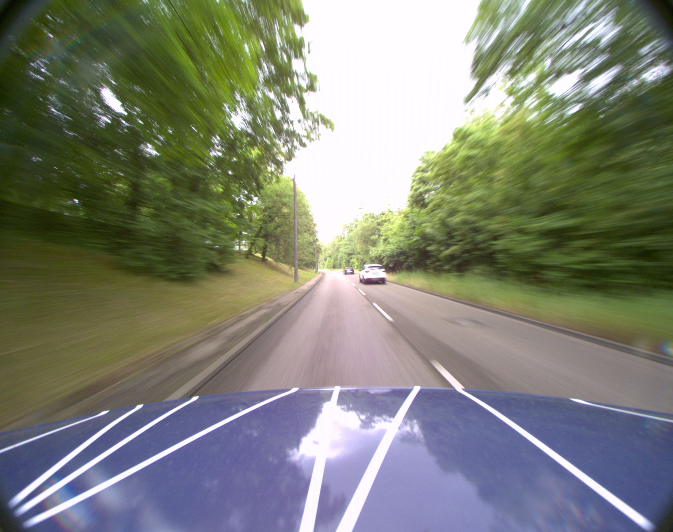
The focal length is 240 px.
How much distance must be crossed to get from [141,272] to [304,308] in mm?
5517

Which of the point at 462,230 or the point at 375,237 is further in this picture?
the point at 375,237

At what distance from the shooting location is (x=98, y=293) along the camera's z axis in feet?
18.8

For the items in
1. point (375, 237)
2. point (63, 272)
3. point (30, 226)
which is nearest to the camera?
point (63, 272)

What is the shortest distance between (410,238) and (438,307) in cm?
1038

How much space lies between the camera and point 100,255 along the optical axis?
772cm

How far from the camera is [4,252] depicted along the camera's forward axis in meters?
5.44

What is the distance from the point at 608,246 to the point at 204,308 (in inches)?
427

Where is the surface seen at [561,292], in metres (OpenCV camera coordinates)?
(6.25, 0.66, 6.61)

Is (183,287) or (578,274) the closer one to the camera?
(578,274)

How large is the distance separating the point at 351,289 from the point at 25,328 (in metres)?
14.4

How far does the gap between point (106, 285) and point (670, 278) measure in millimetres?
13389

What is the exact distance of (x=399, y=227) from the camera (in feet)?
79.9

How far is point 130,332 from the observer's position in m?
4.90

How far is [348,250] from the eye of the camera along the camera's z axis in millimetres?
69271

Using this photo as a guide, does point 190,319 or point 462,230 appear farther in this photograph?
point 462,230

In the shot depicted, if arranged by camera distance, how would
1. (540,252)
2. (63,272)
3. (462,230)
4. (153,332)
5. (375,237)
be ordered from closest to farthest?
(153,332), (63,272), (540,252), (462,230), (375,237)

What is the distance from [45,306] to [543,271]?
12461 mm

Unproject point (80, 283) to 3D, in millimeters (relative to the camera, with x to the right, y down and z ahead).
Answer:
(-6230, 355, 5733)

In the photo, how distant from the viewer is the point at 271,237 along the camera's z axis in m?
27.3

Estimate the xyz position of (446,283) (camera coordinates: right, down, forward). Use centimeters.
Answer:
(501, 66, 1090)

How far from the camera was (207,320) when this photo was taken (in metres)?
6.48

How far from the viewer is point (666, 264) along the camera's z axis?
510 cm
